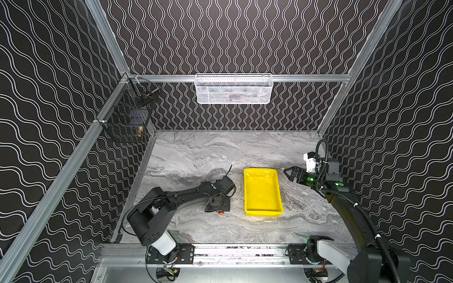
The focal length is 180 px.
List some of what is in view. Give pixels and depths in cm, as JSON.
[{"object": "yellow plastic bin", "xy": [263, 196], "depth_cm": 90.5}, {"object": "aluminium base rail", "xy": [219, 258], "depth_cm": 75.1}]
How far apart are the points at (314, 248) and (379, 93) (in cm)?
71.9
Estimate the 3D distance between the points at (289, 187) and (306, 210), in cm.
13.9
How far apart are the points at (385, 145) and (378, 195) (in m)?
0.58
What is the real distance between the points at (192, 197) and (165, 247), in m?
0.23
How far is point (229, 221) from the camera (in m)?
0.86
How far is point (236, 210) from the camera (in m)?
0.88
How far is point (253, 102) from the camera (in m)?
0.93
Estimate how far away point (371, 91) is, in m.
0.83
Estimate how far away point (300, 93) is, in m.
1.05
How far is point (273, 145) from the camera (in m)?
1.16
